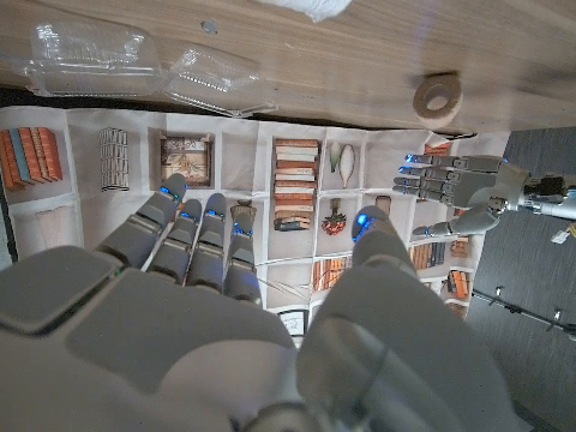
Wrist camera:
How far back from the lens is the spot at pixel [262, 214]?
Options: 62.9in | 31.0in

31.0in

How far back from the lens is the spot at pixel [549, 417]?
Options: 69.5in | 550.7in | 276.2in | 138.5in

69.5in

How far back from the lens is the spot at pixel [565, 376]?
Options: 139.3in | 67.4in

67.4in

